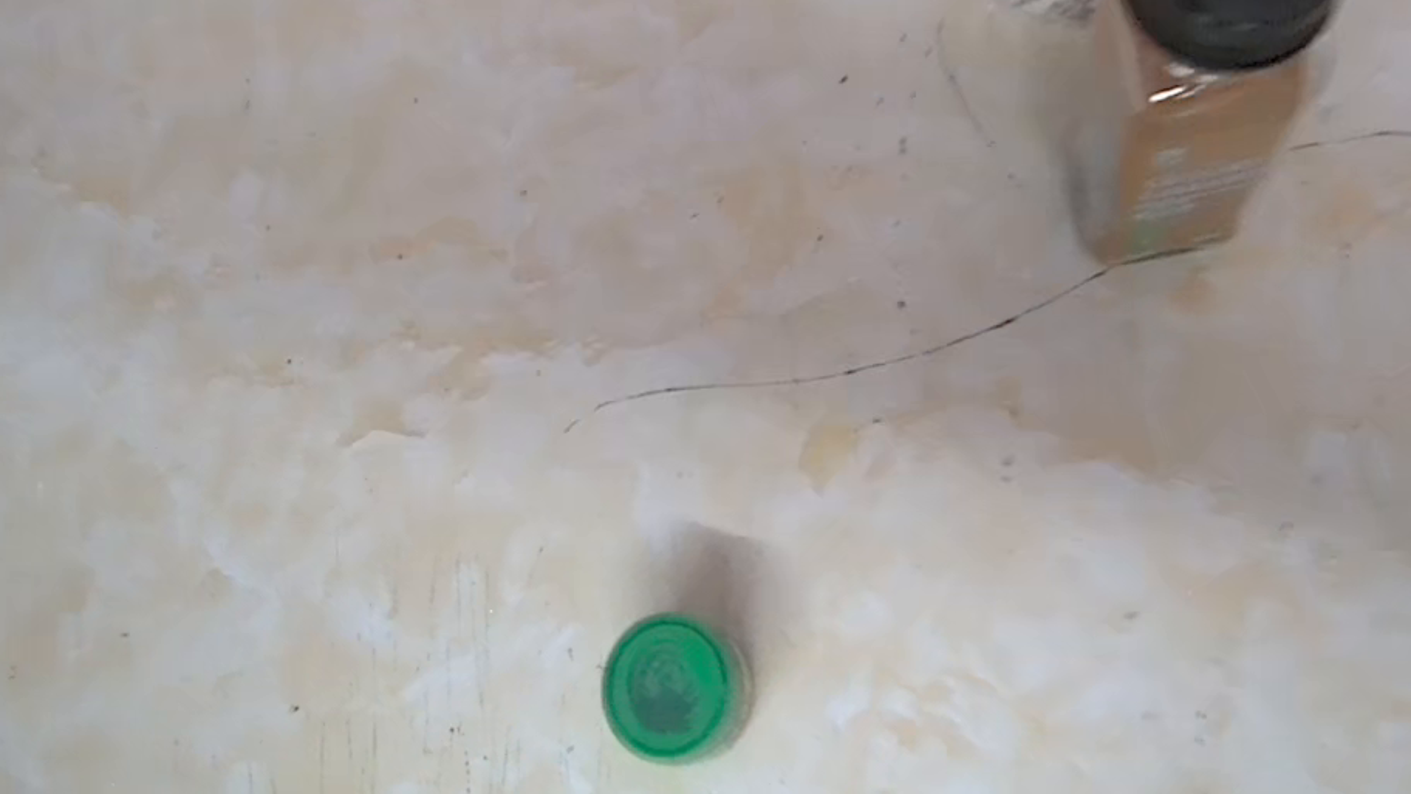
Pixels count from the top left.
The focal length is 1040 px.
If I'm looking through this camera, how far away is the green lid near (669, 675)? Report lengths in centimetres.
25.5 centimetres
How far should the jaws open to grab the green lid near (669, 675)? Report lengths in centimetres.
3.3 centimetres
